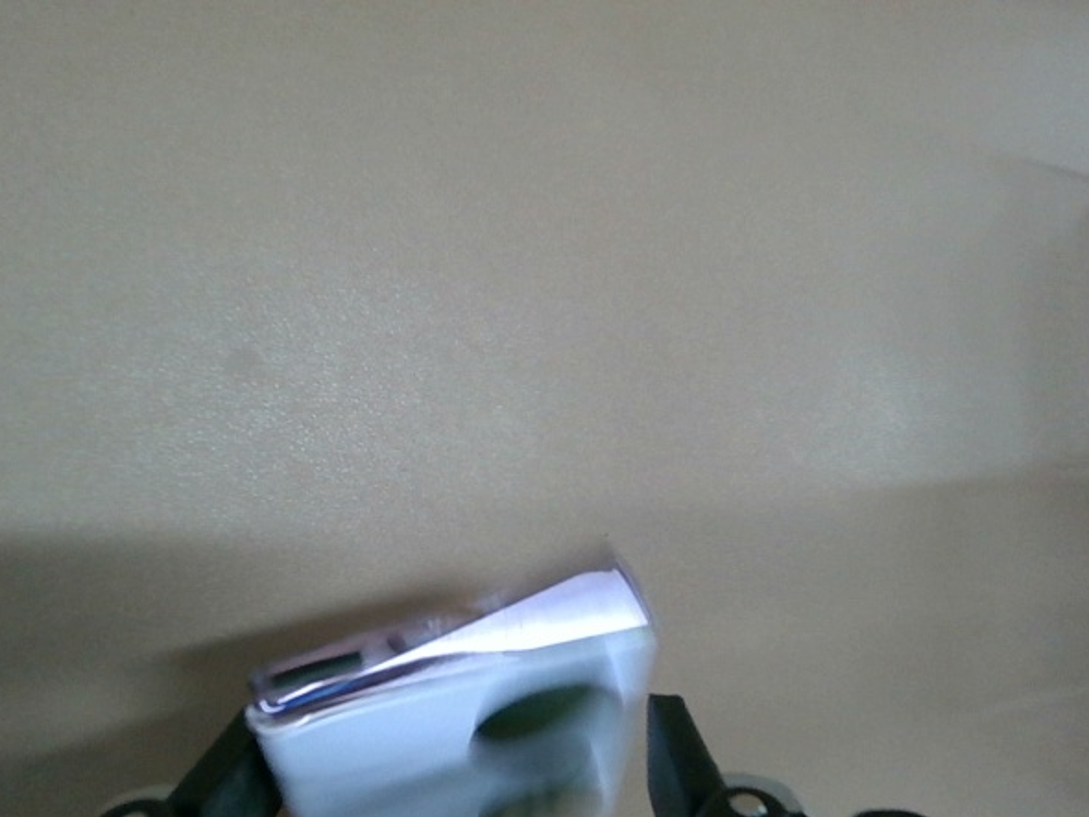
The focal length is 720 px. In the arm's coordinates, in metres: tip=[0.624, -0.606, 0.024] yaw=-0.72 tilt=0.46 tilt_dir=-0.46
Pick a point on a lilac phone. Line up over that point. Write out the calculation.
Lilac phone: at (453, 738)
Where the gripper would land: (468, 720)
Gap right in the picture: about -0.010 m
Gap up in the picture: about 0.004 m
Picture right, in the arm's axes = (cos(yaw), sin(yaw)) = (cos(-0.72), sin(-0.72)) = (0.752, -0.659)
Picture up, in the arm's axes = (-sin(yaw), cos(yaw)) = (0.659, 0.752)
Move = gap right * picture right + gap up * picture up = -0.010 * (0.752, -0.659) + 0.004 * (0.659, 0.752) = (-0.005, 0.010) m
New position = tip + move = (0.624, -0.606) + (-0.005, 0.010) = (0.619, -0.596) m
Distance to move = sqrt((-0.005)^2 + 0.010^2) = 0.011 m
Lined up before moving (within 0.02 m)? 0.011 < 0.02, so yes
